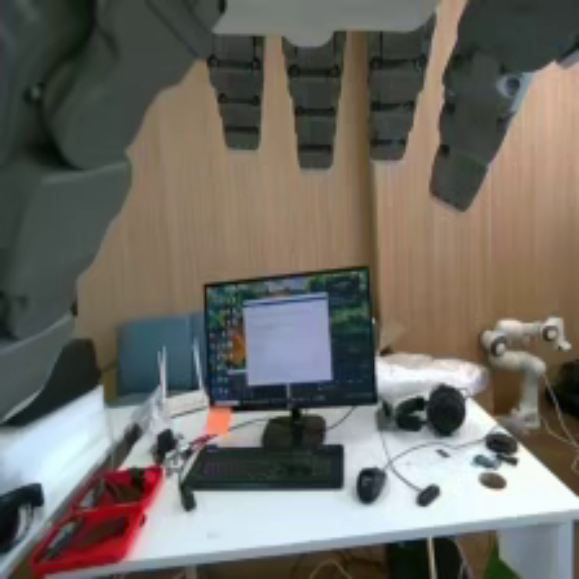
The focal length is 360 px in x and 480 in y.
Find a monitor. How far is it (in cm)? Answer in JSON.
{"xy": [293, 342], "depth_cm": 113.2}
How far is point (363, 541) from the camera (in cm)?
76.8
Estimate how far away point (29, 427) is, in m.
1.048
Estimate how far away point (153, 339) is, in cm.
259.8
